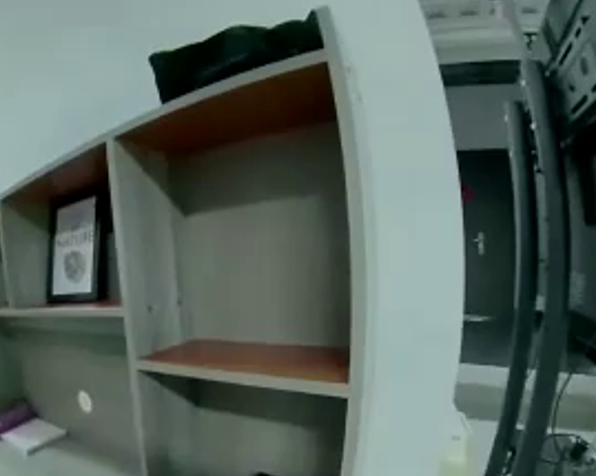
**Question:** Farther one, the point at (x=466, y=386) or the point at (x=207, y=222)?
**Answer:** the point at (x=466, y=386)

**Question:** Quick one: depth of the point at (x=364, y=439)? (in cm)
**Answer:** 28.1 centimeters

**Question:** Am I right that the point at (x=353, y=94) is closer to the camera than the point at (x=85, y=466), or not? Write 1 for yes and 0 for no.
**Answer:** 1

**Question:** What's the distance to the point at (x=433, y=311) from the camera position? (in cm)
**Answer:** 36.9 centimeters

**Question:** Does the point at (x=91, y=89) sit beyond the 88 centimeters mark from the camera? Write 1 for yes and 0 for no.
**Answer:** 0

